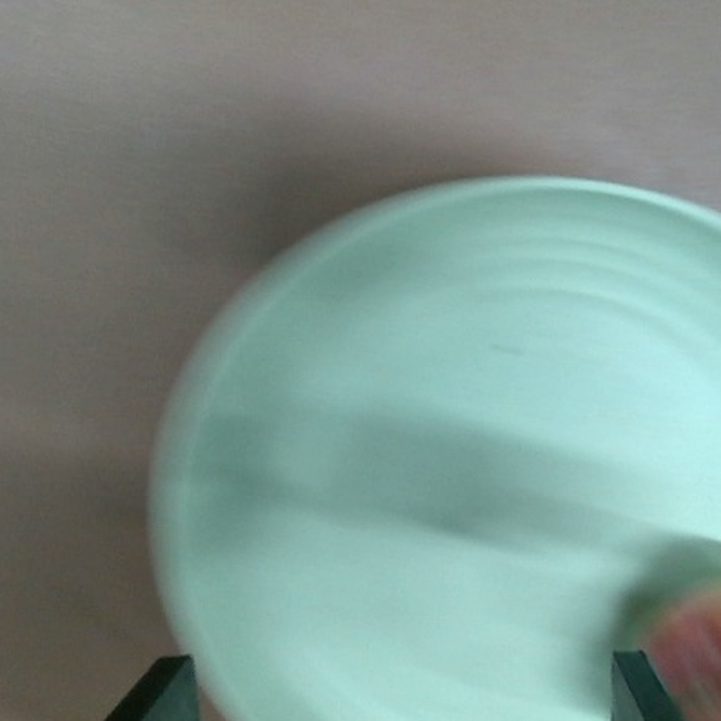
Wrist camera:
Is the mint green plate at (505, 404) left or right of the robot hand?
Right.

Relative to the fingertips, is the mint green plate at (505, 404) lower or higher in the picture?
Higher.

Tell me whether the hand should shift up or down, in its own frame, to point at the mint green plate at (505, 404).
Up.

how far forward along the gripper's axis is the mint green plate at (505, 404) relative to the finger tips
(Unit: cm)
5.2 centimetres.

